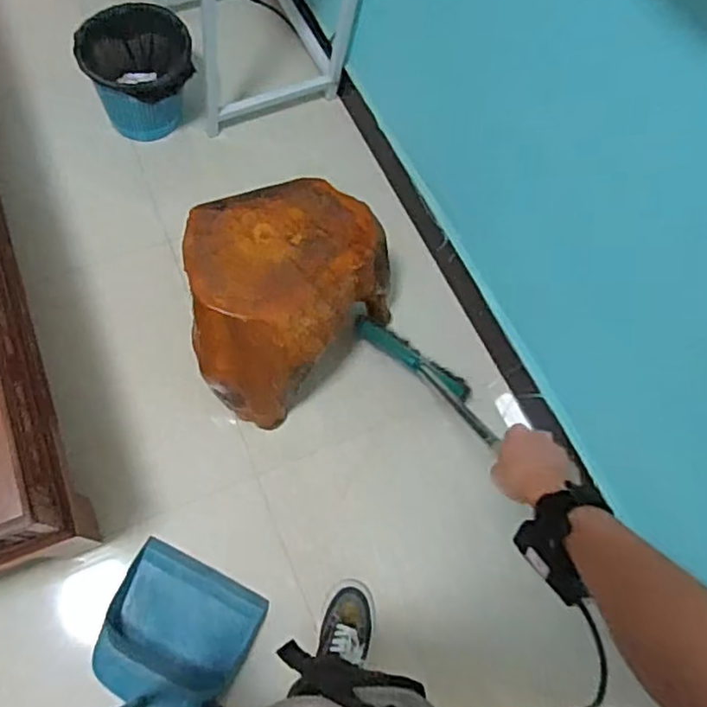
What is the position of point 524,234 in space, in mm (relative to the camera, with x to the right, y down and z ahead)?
(330, -243, 1286)

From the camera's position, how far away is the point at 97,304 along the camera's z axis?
1.328m

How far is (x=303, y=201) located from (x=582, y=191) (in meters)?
0.481

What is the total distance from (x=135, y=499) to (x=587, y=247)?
0.981 m

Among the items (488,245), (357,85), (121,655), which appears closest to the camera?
(121,655)

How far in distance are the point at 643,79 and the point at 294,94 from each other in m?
0.986

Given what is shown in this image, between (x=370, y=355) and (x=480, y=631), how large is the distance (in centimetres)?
58.1

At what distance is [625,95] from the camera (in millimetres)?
932

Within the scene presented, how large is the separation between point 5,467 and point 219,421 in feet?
2.017

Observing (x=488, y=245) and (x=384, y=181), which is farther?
(x=384, y=181)

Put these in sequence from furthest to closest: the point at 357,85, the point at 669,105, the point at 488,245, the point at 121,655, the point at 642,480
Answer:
the point at 357,85, the point at 488,245, the point at 642,480, the point at 121,655, the point at 669,105

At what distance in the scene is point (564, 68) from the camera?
101.9cm

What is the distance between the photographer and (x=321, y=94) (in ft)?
5.340

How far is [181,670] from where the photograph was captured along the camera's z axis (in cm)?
113.1

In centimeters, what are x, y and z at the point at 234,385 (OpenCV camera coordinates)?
(-22.8, 5.7, 115.5)

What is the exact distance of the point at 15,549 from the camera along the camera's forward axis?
870 mm

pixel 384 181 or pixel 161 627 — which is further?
pixel 384 181

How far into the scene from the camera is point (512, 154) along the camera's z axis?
4.011ft

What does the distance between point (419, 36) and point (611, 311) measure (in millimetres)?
688

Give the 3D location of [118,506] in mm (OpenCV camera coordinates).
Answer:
(-478, 307, 1228)

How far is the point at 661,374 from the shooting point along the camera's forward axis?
1.107 meters

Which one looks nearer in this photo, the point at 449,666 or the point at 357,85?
the point at 449,666

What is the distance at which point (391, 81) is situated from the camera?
145.1cm
